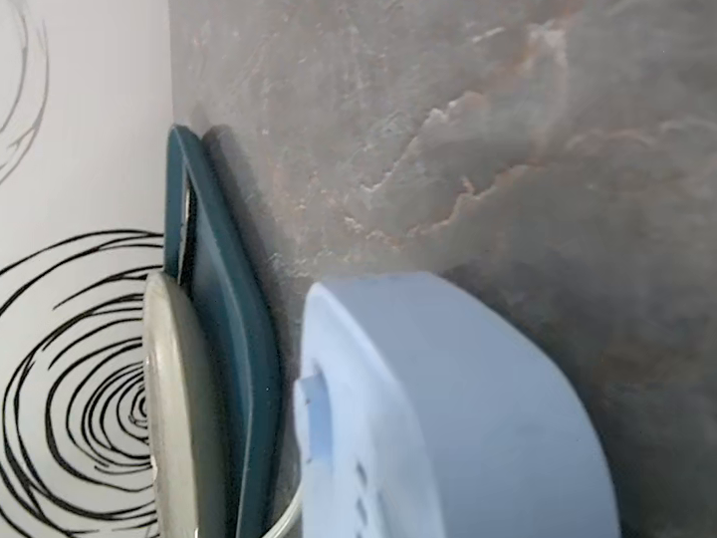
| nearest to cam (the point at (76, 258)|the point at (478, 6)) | the point at (478, 6) |
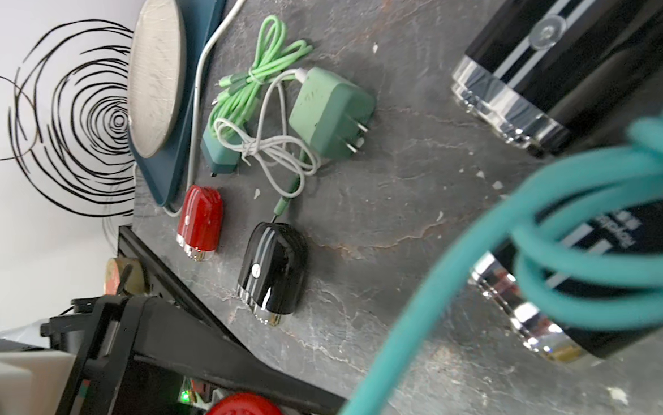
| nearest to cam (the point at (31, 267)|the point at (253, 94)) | the point at (253, 94) |
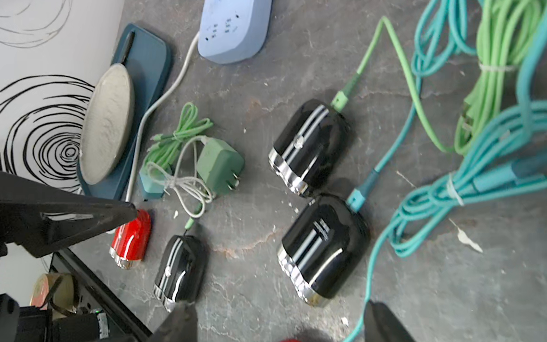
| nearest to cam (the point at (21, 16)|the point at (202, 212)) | the point at (202, 212) |
